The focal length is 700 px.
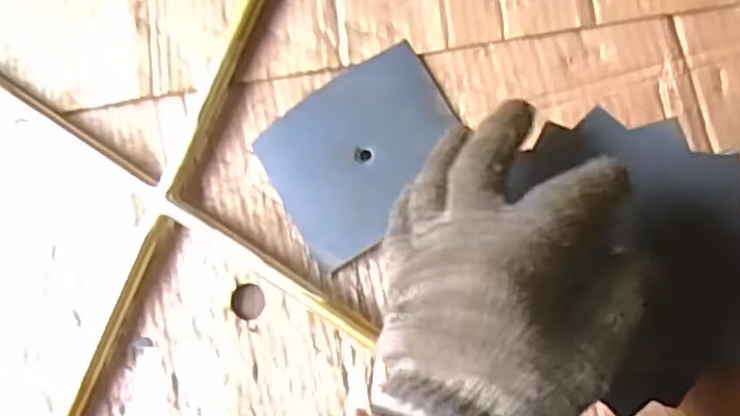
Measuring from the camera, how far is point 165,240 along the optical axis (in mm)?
502

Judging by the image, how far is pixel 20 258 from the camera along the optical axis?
524 millimetres

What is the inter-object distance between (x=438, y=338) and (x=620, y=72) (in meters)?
0.264

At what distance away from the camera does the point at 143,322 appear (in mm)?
505

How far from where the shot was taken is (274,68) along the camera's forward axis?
50.5cm

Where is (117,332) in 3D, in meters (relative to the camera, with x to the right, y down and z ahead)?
(-0.182, 0.090, 0.502)

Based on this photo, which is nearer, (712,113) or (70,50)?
(712,113)

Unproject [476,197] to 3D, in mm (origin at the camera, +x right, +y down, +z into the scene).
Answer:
(50, -5, 328)

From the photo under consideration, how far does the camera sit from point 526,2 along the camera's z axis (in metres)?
0.475

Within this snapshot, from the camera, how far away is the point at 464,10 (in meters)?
0.483

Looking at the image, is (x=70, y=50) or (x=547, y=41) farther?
(x=70, y=50)

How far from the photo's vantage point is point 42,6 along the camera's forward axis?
1.776 ft

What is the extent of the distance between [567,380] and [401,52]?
0.276 m

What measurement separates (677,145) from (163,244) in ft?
1.129

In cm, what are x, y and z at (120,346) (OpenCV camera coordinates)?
(-18.1, 10.1, 50.4)

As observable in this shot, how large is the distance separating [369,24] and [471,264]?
9.99 inches

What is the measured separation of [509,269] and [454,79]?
0.225 metres

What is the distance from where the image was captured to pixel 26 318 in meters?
0.519

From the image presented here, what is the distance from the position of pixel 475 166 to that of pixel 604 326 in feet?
0.306

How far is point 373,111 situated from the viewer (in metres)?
0.487
